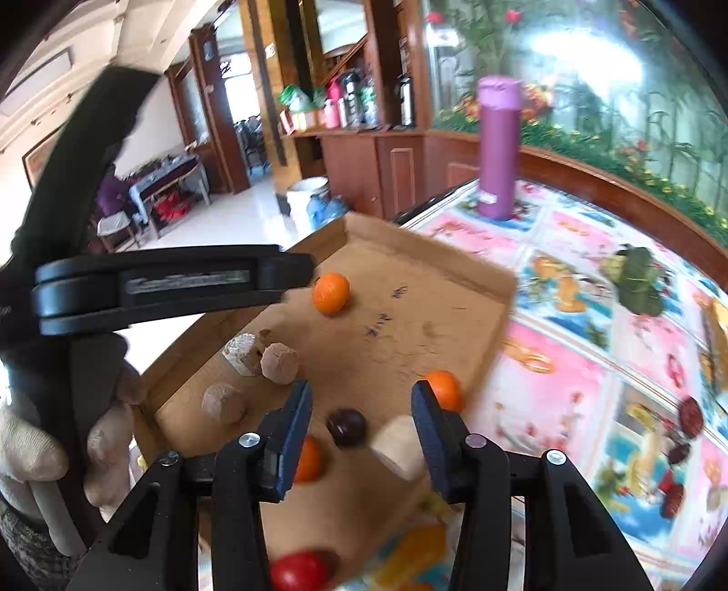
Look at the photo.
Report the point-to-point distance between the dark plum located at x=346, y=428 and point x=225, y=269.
4.7 inches
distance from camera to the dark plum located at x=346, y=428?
6.2 inches
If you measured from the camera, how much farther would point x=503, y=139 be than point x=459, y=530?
6.5 inches
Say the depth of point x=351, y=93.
50.6 inches
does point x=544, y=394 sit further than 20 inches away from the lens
no
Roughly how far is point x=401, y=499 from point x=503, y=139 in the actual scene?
16.2 inches
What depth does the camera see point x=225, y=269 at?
3.0 inches
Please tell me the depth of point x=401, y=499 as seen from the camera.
5.4 inches
